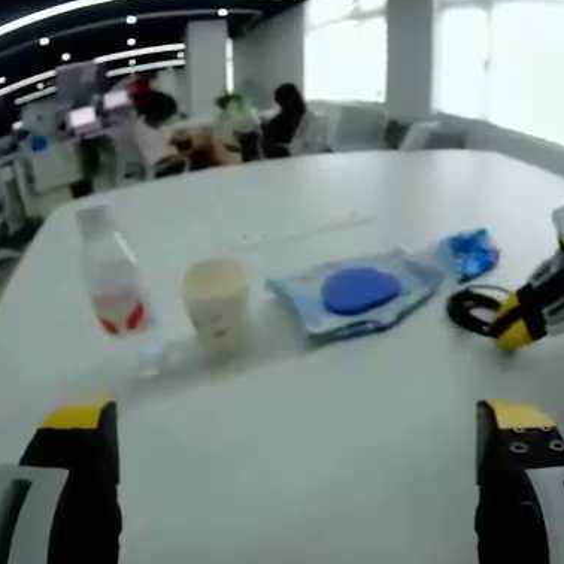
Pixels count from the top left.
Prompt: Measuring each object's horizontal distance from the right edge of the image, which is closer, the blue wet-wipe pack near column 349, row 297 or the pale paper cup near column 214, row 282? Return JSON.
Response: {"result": "the blue wet-wipe pack"}

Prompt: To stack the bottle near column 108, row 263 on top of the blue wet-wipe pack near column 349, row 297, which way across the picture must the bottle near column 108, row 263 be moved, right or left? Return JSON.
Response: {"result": "right"}

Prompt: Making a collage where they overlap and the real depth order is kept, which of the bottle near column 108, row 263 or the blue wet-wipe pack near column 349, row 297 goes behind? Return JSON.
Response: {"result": "the blue wet-wipe pack"}

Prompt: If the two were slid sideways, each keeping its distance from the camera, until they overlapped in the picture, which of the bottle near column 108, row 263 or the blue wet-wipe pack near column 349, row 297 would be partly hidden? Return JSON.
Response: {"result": "the blue wet-wipe pack"}

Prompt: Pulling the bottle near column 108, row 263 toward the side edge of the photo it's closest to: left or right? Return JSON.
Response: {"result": "left"}

